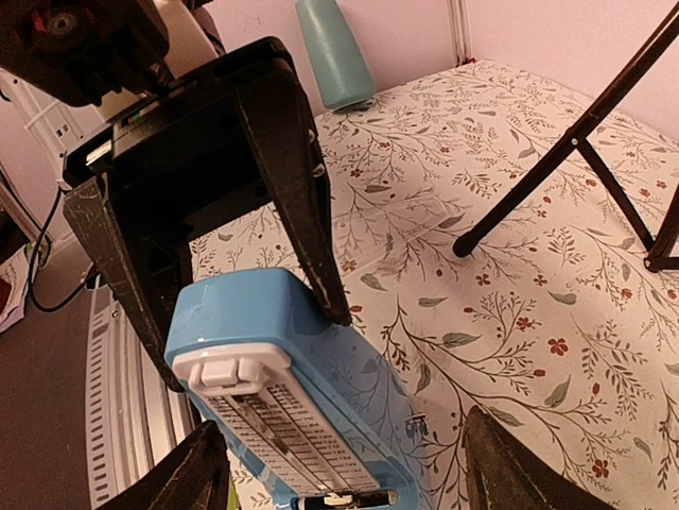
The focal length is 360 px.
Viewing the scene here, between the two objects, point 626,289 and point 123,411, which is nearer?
point 626,289

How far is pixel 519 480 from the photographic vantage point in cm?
6.1

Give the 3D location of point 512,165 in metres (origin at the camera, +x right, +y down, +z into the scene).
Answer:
(0.218, -0.111, 0.415)

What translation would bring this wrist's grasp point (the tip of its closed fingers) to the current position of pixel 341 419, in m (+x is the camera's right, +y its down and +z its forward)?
(-0.001, 0.001, 0.015)

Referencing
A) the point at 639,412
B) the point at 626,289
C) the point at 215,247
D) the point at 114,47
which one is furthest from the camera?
the point at 215,247

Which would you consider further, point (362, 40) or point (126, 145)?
point (362, 40)

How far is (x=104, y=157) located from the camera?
113 millimetres

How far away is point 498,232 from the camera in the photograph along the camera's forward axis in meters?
0.35

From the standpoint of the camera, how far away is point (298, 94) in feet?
0.35

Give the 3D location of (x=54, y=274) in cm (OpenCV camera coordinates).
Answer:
(-51.7, 4.0, 51.1)

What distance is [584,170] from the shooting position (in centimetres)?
37.8

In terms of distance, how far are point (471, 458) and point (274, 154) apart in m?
0.11

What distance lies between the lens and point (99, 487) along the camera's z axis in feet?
0.78

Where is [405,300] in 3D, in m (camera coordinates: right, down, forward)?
(0.058, 0.043, 0.319)

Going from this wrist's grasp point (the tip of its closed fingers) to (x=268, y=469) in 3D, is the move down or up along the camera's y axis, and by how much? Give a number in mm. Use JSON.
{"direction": "down", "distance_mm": 38}

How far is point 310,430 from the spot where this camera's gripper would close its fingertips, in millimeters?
21

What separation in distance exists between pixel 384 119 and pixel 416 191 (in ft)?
0.70

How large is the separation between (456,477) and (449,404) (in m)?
0.06

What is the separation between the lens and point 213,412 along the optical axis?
103 millimetres

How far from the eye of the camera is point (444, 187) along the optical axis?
1.359ft

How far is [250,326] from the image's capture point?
0.283 ft

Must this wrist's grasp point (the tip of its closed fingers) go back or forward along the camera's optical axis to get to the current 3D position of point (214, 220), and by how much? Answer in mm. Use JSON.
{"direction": "forward", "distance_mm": 63}

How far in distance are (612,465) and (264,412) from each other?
0.24 m

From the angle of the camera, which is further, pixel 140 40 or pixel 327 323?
pixel 327 323

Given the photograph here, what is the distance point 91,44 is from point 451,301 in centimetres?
30.4

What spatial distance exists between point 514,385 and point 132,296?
0.25 meters

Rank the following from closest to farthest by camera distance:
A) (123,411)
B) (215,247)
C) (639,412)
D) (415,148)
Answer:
(639,412) → (123,411) → (215,247) → (415,148)
